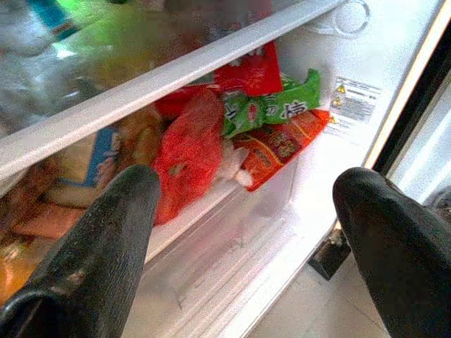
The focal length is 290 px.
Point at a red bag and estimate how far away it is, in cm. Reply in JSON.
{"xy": [187, 162], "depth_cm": 38.7}
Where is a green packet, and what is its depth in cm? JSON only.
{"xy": [246, 113], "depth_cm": 44.1}
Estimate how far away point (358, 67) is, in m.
0.441
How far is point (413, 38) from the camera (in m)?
0.379
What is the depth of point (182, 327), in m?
0.510
